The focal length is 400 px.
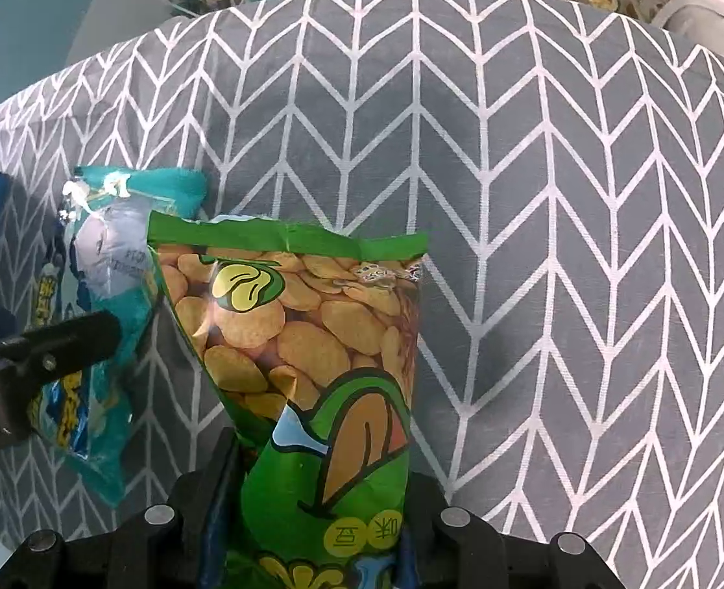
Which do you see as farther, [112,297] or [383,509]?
[112,297]

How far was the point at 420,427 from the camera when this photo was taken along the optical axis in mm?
139

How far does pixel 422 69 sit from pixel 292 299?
125 millimetres

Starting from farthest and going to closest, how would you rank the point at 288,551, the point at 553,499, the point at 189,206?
1. the point at 189,206
2. the point at 553,499
3. the point at 288,551

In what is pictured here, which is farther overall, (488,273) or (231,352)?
(488,273)

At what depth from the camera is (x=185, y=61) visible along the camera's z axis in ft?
0.57

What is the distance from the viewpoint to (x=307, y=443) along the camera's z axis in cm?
7.6

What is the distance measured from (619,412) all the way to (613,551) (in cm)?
6.2

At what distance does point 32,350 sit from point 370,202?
0.13 m

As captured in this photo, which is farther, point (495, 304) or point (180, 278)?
point (495, 304)

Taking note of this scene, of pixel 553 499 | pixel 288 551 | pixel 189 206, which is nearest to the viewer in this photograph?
pixel 288 551

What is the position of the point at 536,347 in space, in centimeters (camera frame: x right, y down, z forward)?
(6.4, 1.7, 13.5)

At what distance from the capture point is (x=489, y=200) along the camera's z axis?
14.3 cm

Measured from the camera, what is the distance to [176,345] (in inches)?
6.25

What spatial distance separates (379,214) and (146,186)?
102 millimetres

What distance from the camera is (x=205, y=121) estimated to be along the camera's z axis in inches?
6.62

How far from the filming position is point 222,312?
83 mm

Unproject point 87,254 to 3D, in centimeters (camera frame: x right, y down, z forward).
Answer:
(-11.5, -2.1, 14.1)

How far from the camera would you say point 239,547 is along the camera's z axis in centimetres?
7.7

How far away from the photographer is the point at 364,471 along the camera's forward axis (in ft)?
0.26

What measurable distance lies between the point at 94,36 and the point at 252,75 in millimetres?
880

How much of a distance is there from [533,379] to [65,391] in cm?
18.6

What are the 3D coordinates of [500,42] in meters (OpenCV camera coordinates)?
(0.066, -0.114, 0.147)
